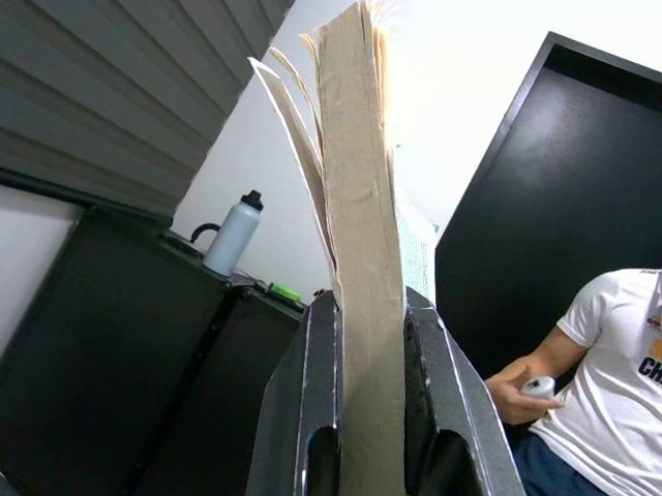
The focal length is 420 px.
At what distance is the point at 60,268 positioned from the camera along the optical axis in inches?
39.11

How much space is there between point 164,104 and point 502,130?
95.1 cm

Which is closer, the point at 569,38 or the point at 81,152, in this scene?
the point at 81,152

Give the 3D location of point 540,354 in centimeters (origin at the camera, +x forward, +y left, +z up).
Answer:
(105.6, -51.1, -27.5)

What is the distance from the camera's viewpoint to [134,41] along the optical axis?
88.9 cm

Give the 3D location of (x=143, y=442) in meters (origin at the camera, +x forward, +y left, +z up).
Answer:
(0.962, 0.443, -0.453)

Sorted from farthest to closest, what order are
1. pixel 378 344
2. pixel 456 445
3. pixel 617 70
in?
pixel 617 70
pixel 378 344
pixel 456 445

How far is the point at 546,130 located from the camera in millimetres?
1268

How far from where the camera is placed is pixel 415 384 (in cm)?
7.6

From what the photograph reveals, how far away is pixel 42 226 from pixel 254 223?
46.2 centimetres

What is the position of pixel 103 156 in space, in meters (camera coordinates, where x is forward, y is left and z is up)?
(0.967, 0.535, 0.204)

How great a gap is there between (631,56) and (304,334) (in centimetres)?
158.3

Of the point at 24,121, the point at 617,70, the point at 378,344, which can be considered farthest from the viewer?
the point at 617,70

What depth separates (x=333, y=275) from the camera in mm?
95

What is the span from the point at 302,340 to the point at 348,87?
67 millimetres

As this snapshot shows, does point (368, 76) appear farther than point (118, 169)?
No

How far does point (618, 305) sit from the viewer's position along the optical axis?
0.97 meters

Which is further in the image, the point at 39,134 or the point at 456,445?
the point at 39,134

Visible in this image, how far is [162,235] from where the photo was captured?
1.10 m

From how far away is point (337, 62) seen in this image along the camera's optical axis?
0.369 ft

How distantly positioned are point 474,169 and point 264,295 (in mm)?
725

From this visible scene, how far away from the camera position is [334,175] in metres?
0.10

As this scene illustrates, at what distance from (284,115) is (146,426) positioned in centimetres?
104.8
